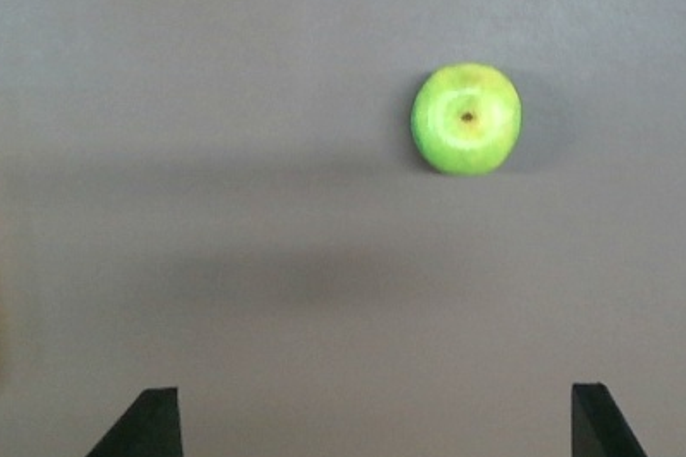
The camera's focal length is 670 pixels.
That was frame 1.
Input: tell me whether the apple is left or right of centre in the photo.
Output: right
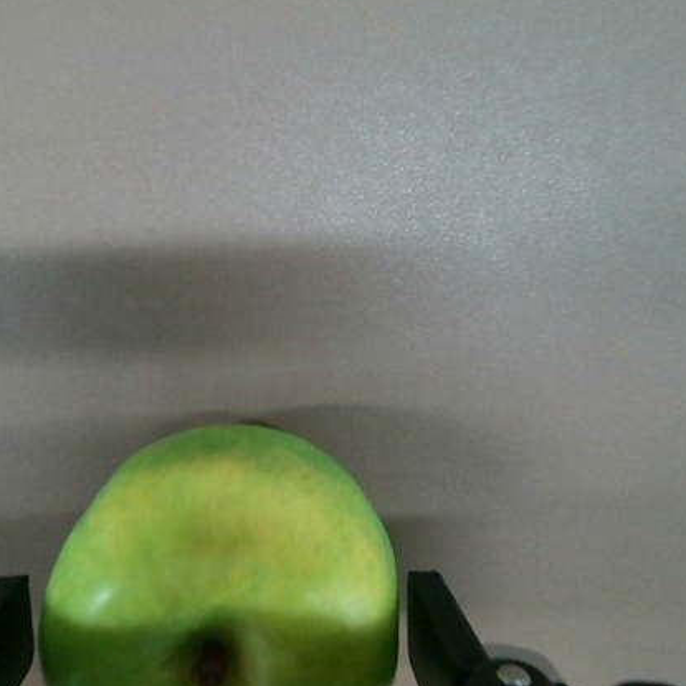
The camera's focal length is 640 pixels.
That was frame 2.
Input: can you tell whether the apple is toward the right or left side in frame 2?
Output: left
